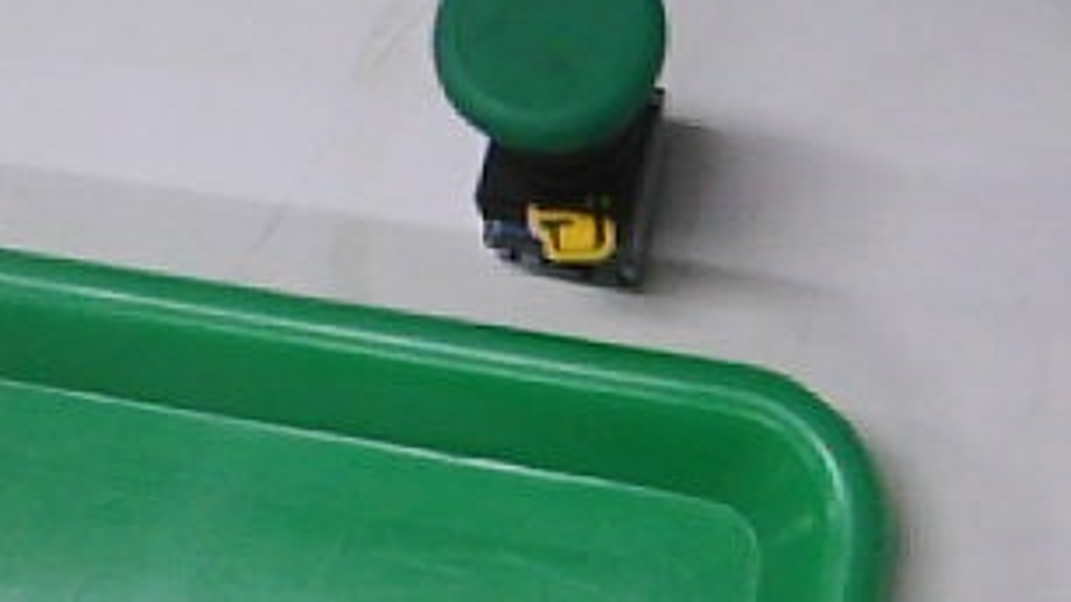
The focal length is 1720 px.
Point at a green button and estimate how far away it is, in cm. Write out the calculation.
Location: (551, 15)
Endpoints: (435, 40), (663, 40)
Size in the image = 663 - 435 = 228 px
Real size ≈ 3.7 cm
Depth = focal length * real size / size in the image = 1720 * 3.7 / 228 = 27.9 cm
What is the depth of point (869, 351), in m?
0.334
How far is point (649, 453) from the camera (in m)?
0.321
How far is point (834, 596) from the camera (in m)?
0.296
